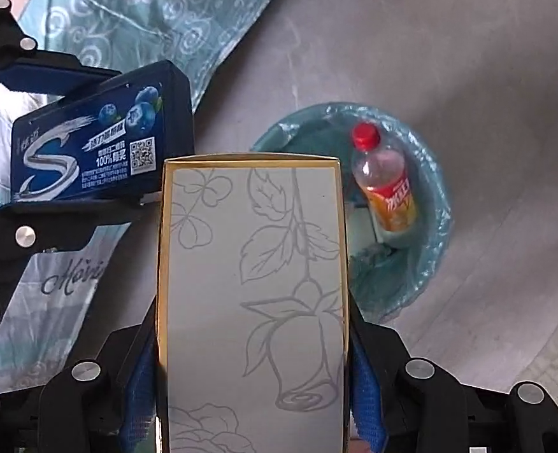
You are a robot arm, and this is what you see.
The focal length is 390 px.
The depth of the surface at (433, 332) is 0.624 m.
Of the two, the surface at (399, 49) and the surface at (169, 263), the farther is the surface at (399, 49).
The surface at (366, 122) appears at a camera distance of 0.414 m.
